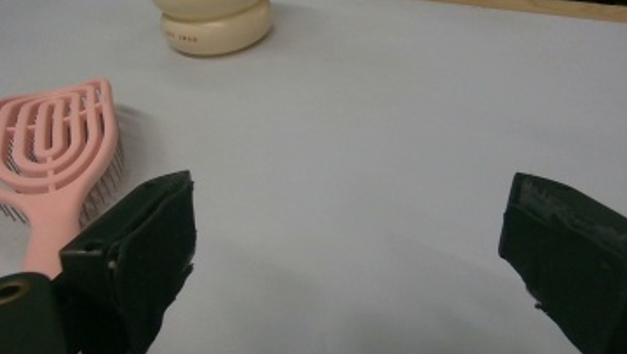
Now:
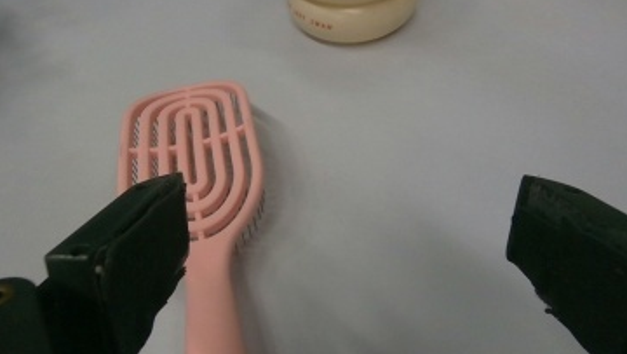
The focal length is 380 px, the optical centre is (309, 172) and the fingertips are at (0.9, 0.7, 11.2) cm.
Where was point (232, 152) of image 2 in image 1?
[88, 122]
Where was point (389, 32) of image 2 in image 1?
[250, 43]
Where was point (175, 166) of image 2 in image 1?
[31, 140]
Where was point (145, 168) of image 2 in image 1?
out of view
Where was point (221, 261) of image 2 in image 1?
[71, 206]
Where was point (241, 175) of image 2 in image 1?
[94, 136]
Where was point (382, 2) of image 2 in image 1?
[238, 15]
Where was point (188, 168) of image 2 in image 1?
[45, 140]
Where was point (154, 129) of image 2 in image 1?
[15, 115]
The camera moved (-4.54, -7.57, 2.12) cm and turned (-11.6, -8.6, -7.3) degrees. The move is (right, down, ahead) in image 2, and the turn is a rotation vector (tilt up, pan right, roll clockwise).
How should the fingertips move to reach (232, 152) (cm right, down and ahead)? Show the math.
Match in image 1: (88, 122)
Lens distortion: small
Corrected for the turn = (88, 122) rotated by (11.6, 8.6, 7.3) degrees = (162, 23)
Parallax in y = 23 − 152 = -129 px
Pixels from centre = 23 − 172 = -149 px
Depth = (focal length × move down − pixels from centre × move ahead) ÷ parallax = (380 × (-7.57) − (-149) × 2.12) ÷ (-129) = (-2876.6 − (-315.88)) ÷ (-129) = -2560.72 ÷ (-129) = 19.9 cm
Right of the camera = (x − centre x) × depth ÷ focal length = (232 − 309) × 19.9 ÷ 380 = -4.0 cm
Down from the camera = (y − centre y) × depth ÷ focal length = (152 − 172) × 19.9 ÷ 380 = -1.0 cm
From the fingertips = (right, down, depth) − fingertips = (-4.0, -1.0, 19.9) − (0.9, 0.7, 11.2) = (-4.9, -1.7, 8.7) cm
Between the fingers? no
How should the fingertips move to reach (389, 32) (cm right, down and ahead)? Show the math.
Match in image 1: (250, 43)
Lens distortion: small
Corrected for the turn = (250, 43) rotated by (11.6, 8.6, 7.3) degrees = (328, -52)
Parallax in y = -52 − 32 = -84 px
Pixels from centre = -52 − 172 = -224 px
Depth = (focal length × move down − pixels from centre × move ahead) ÷ parallax = (380 × (-7.57) − (-224) × 2.12) ÷ (-84) = (-2876.6 − (-474.88)) ÷ (-84) = -2401.72 ÷ (-84) = 28.6 cm
Right of the camera = (x − centre x) × depth ÷ focal length = (389 − 309) × 28.6 ÷ 380 = 6.0 cm
Down from the camera = (y − centre y) × depth ÷ focal length = (32 − 172) × 28.6 ÷ 380 = -10.5 cm
From the fingertips = (right, down, depth) − fingertips = (6.0, -10.5, 28.6) − (0.9, 0.7, 11.2) = (5.1, -11.2, 17.4) cm
Between the fingers? no
